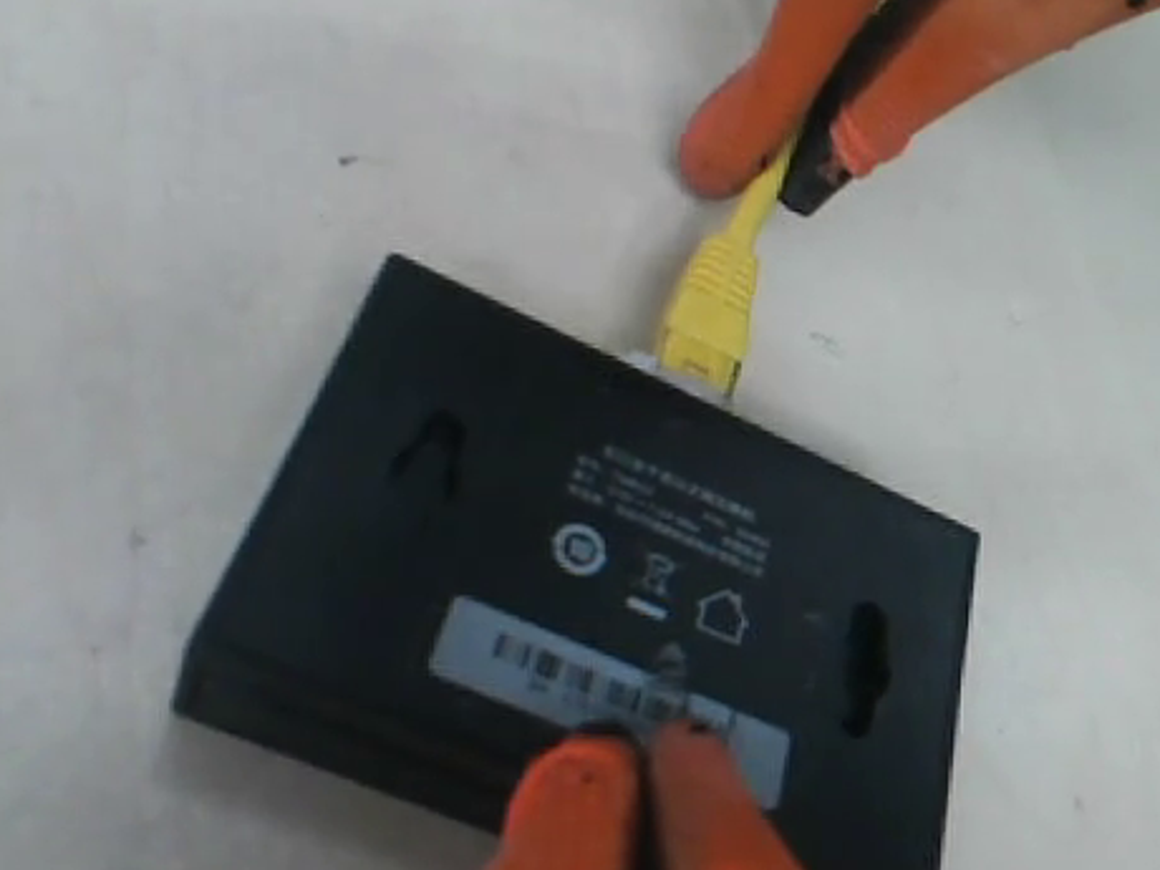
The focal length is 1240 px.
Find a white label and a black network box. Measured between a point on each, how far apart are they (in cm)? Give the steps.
White label: pixel (493, 651), depth: about 12.2 cm
Black network box: pixel (503, 523), depth: about 12.9 cm
Gap across the image: about 1.2 cm
Depth gap = 12.9 - 12.2 = 0.7 cm
Distance = sqrt(gap across the image^2 + depth gap^2) = sqrt(1.2^2 + 0.7^2) = 1.4 cm
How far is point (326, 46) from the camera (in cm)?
17.8
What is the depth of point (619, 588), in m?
0.13
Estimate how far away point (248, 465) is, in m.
0.15
